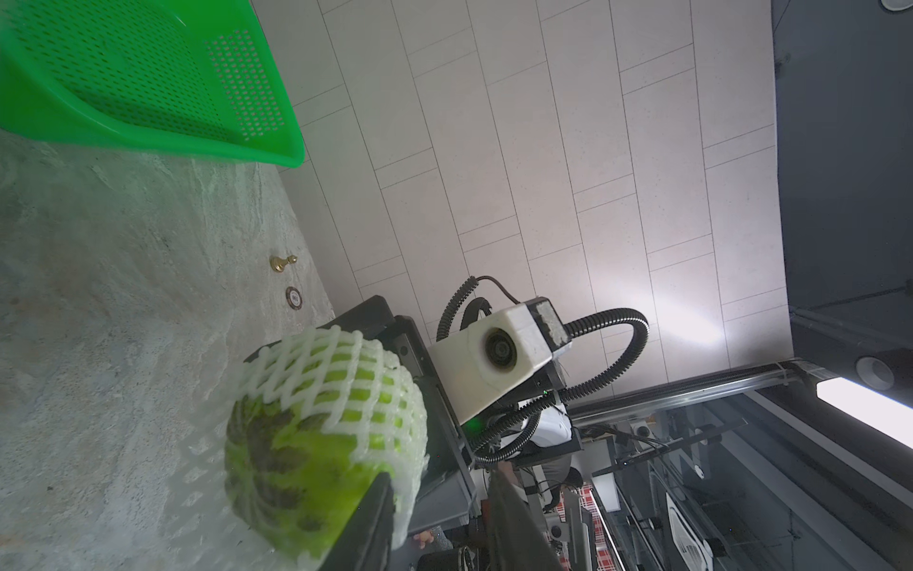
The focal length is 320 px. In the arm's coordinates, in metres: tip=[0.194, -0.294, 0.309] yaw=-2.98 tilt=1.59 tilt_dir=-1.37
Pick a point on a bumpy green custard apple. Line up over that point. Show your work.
Bumpy green custard apple: pixel (286, 460)
Going straight down, the gripper lands at: (342, 508)
Offset right in the picture ~ -0.017 m
Offset up in the picture ~ 0.008 m
Picture right, in the arm's axes = (cos(yaw), sin(yaw)) = (cos(-2.98), sin(-2.98)) = (-0.987, -0.161)
Picture up, in the arm's axes = (-sin(yaw), cos(yaw)) = (0.161, -0.987)
Move = offset right * picture right + offset up * picture up = -0.017 * (-0.987, -0.161) + 0.008 * (0.161, -0.987) = (0.018, -0.005) m
Target = tip + move = (0.194, -0.294) + (0.018, -0.005) = (0.212, -0.299) m
Length of the move = sqrt(0.018**2 + (-0.005)**2) = 0.019 m
Lined up to begin with (within 0.02 m)? 0.019 < 0.02, so yes
